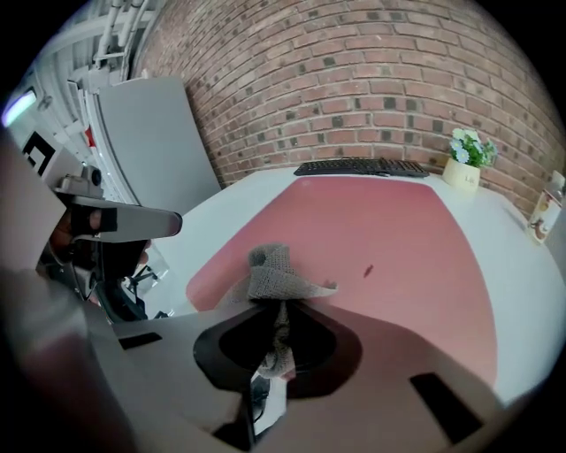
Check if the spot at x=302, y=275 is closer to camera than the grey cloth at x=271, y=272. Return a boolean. False
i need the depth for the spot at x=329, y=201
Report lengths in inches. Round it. 11 in
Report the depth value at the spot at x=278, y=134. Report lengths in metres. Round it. 0.53 m
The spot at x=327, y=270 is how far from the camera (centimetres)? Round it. 15 cm
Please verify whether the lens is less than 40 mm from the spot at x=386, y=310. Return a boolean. False
